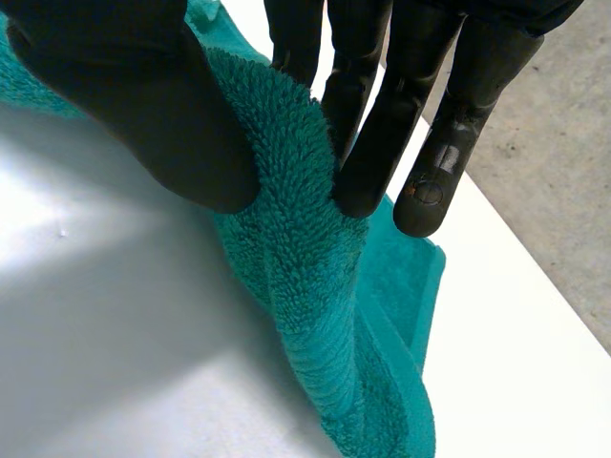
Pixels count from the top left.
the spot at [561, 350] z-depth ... 48.1 cm
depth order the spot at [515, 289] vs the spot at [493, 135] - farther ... the spot at [493, 135]
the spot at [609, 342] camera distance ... 57.7 cm
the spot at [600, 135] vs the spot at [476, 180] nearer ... the spot at [600, 135]
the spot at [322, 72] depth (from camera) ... 50.5 cm
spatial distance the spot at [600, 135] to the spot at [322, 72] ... 40.5 cm
